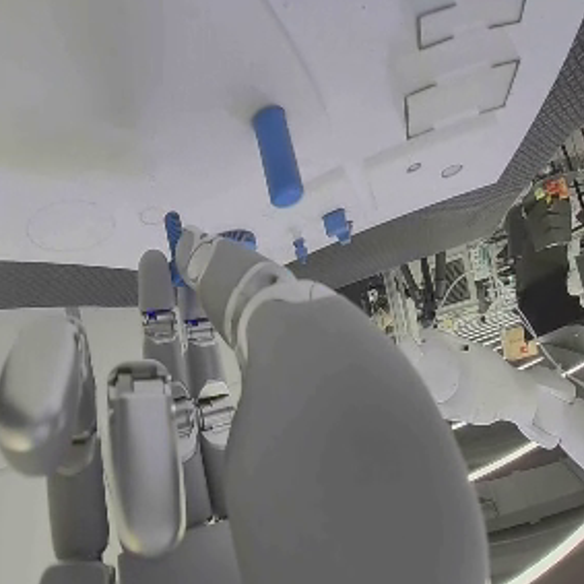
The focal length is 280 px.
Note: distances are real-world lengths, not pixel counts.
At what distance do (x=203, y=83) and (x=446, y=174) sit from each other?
0.794 ft

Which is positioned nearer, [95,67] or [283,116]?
[95,67]

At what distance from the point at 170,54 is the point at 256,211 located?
154 mm

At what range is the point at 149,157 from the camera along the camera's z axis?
0.14 m

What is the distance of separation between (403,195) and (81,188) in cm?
28.6

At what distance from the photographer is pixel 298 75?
0.401ft

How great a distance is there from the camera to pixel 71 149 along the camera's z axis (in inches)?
4.29

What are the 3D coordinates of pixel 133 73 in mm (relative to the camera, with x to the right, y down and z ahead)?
(-62, -76, 93)

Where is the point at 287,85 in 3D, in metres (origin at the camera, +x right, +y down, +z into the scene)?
(0.000, -0.082, 0.126)

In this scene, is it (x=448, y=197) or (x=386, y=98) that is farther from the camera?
(x=448, y=197)

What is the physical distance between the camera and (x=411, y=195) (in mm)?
290

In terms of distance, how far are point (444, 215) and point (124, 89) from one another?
437 mm

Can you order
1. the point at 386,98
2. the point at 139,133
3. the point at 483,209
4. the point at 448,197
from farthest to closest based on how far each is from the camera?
the point at 483,209 → the point at 448,197 → the point at 386,98 → the point at 139,133

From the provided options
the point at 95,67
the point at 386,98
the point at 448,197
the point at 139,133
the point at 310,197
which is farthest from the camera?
the point at 448,197

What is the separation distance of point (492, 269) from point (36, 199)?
3.29 metres

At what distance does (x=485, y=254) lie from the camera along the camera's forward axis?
253.9 cm

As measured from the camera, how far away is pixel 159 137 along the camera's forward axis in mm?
129

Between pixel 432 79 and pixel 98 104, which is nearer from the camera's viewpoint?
pixel 98 104

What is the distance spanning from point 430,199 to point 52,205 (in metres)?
0.36

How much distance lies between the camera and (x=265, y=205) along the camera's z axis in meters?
0.24

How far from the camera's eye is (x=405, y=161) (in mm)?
220

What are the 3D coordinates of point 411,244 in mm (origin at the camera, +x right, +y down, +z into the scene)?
(235, -79, 527)

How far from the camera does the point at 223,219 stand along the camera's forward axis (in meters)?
0.24
